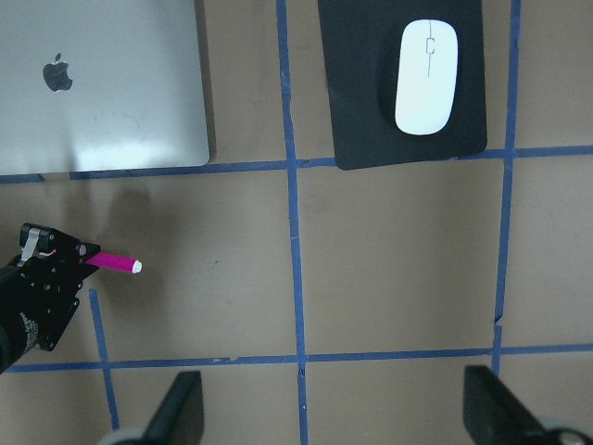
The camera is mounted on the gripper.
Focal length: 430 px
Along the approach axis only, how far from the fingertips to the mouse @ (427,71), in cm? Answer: 29.4 cm
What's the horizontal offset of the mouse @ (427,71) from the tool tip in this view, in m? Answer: right by 0.117 m
